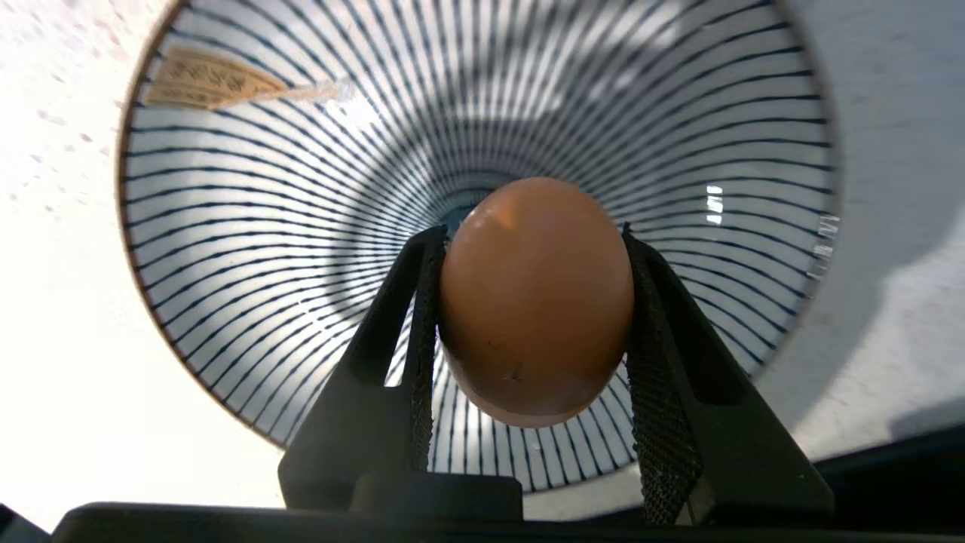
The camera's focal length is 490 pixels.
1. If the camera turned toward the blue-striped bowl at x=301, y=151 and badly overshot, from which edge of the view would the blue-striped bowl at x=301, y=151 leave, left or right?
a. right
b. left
a.
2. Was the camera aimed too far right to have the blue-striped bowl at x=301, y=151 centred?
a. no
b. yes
b.
